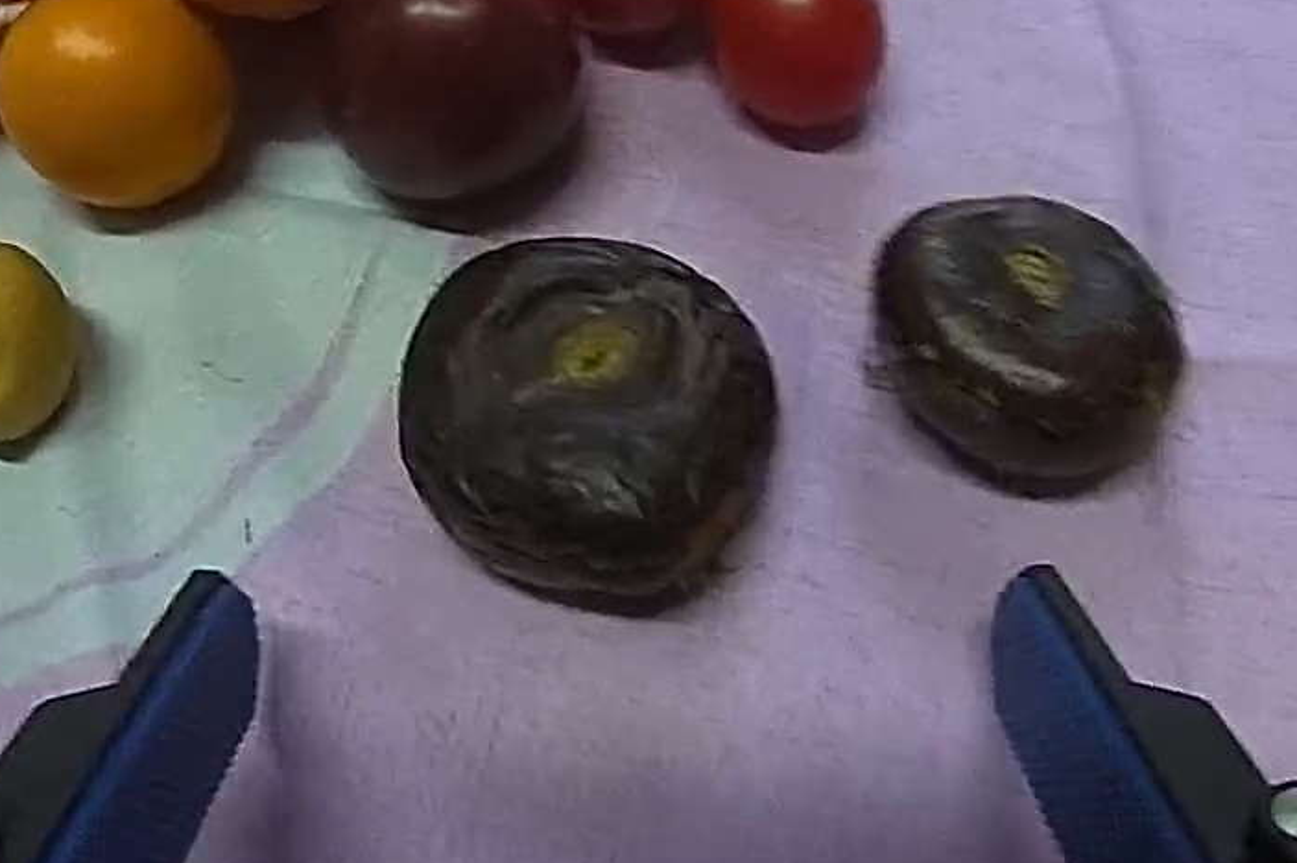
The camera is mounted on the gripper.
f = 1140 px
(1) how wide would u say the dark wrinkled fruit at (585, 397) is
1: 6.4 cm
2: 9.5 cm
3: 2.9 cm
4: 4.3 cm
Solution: 4
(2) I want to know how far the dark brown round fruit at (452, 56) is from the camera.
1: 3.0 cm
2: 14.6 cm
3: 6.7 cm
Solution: 2
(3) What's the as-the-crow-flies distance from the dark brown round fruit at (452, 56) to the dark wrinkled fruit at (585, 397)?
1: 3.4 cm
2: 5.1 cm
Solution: 2
